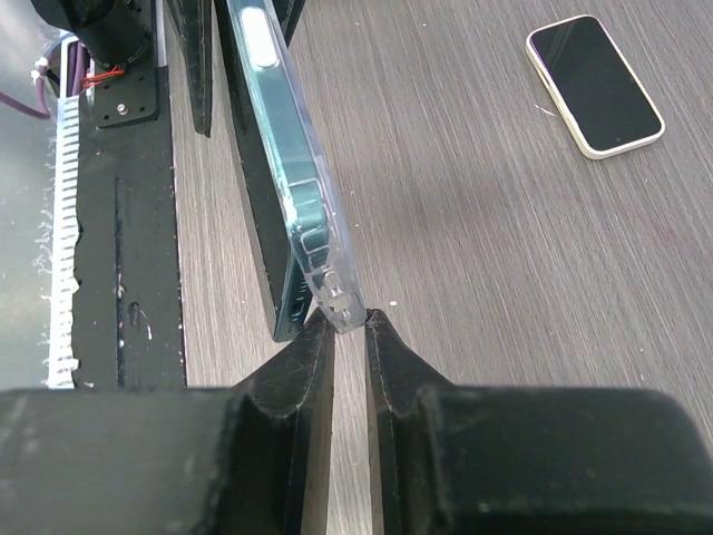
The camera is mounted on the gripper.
- the phone at (609, 114) aperture needed: 81 millimeters
- front-most of the phone at (609, 114), the translucent case: the translucent case
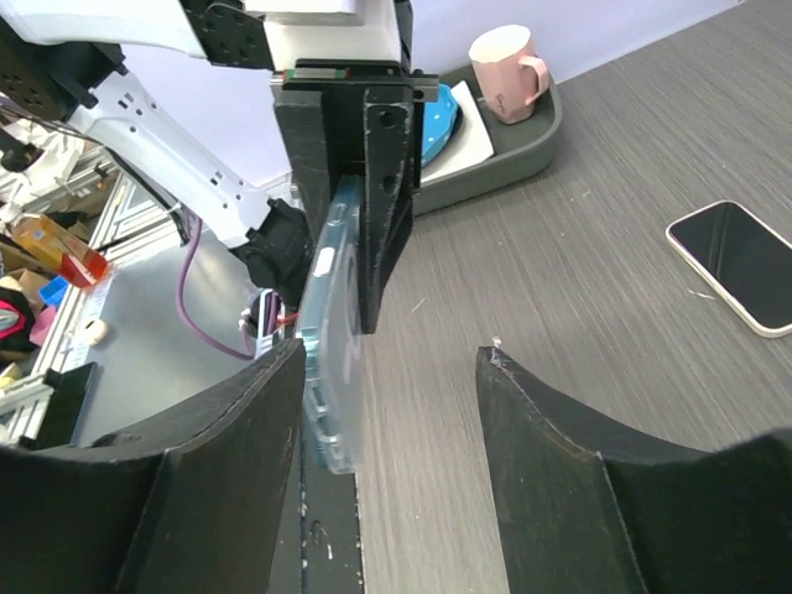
- the mug aperture needed: 90 millimeters
- front-most of the mug, the phone at (738, 254): the phone
